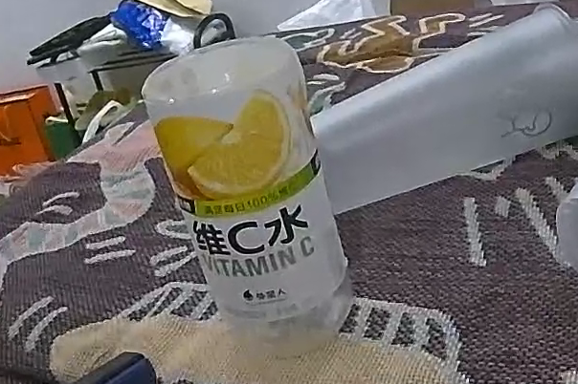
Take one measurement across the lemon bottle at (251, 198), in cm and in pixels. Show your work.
True span ≈ 5.7 cm
Opposite edges: (186, 219), (322, 176)
Span in pixels = √((322 − 186)² + (219 − 176)²) = 143 px
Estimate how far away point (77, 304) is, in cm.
38.0
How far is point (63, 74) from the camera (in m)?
2.162
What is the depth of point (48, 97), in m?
2.457
